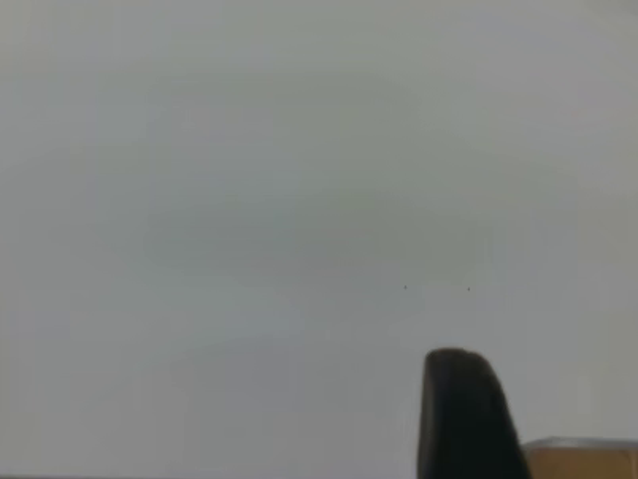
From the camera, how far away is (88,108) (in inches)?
21.39

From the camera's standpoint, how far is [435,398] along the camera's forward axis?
0.370 ft

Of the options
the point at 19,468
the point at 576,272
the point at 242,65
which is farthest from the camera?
the point at 242,65

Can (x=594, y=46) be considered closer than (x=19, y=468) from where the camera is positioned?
No

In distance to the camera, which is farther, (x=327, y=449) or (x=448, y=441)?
(x=327, y=449)

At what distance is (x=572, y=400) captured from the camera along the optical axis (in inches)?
19.24

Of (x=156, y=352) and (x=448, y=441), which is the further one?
(x=156, y=352)

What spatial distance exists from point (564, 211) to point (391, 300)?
10.7cm

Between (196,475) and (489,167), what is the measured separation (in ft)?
0.739

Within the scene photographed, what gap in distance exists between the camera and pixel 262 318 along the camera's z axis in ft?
1.640

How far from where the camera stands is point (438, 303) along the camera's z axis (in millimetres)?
505

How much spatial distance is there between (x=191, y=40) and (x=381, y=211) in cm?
15.4

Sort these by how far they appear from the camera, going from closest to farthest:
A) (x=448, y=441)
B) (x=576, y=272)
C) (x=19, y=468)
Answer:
(x=448, y=441), (x=19, y=468), (x=576, y=272)

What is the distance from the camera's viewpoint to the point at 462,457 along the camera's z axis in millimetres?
100

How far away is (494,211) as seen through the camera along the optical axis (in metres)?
0.526

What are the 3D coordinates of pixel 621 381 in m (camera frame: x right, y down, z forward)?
(0.149, 0.070, 0.493)

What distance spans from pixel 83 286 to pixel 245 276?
8.4 cm

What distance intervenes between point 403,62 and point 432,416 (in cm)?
46.7

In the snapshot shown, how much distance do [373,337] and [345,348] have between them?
0.016m

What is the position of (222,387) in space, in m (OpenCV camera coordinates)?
(-0.048, 0.074, 0.486)

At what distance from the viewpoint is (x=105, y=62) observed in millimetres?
555

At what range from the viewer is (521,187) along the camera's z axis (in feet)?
1.744

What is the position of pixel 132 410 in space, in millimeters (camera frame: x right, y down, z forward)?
(-92, 84, 480)
